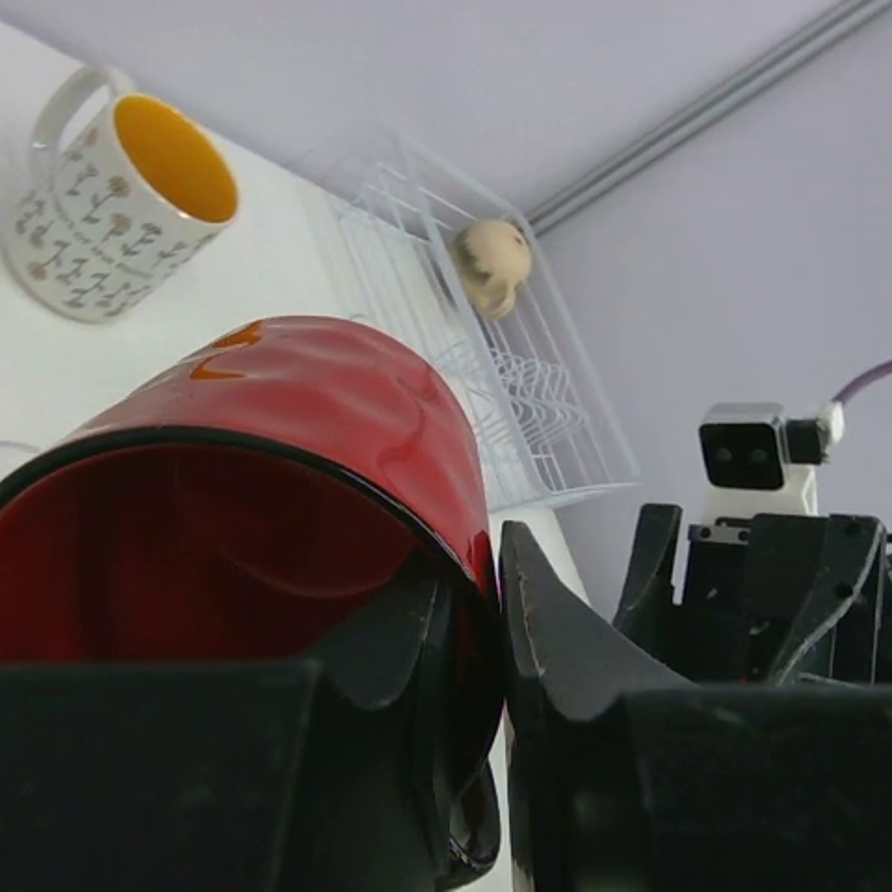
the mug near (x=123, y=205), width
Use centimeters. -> That'd be about 13.9 centimeters.
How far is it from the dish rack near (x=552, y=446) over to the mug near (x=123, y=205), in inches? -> approx 26.2 inches
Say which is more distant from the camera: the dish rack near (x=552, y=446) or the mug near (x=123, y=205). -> That would be the dish rack.
